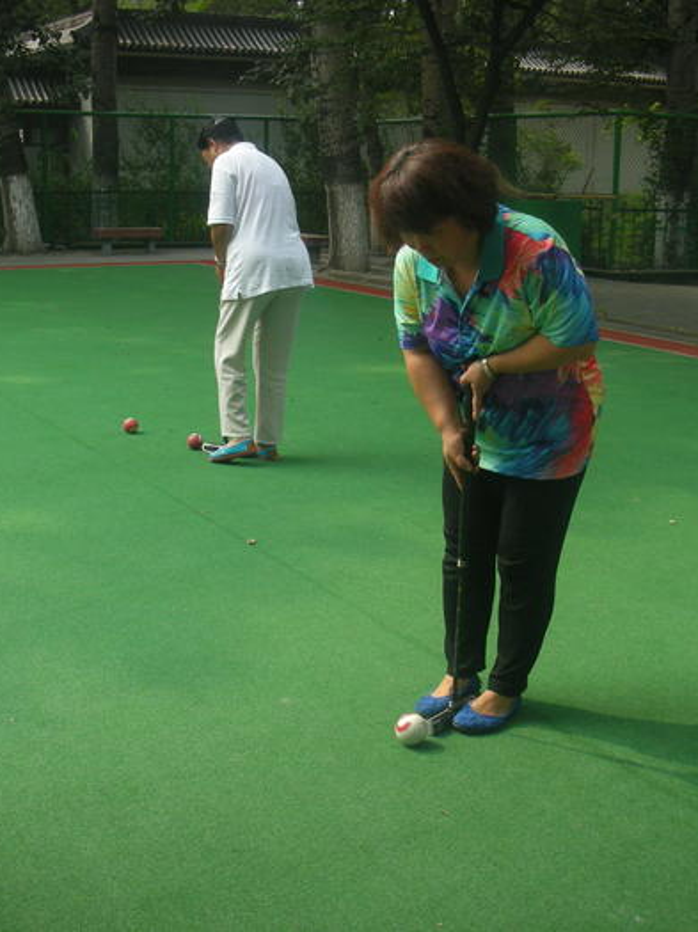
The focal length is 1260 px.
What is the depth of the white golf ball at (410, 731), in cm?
295.8
